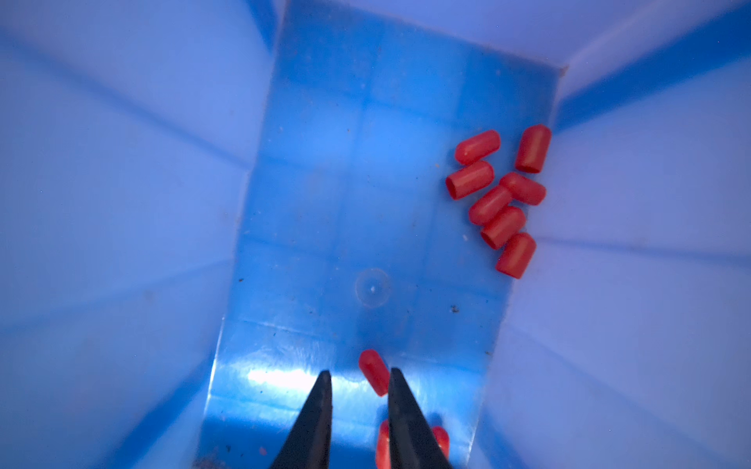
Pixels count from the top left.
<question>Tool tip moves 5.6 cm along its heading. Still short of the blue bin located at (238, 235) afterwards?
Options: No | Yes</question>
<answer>No</answer>
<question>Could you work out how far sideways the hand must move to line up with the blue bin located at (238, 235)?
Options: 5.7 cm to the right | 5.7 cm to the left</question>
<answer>5.7 cm to the left</answer>
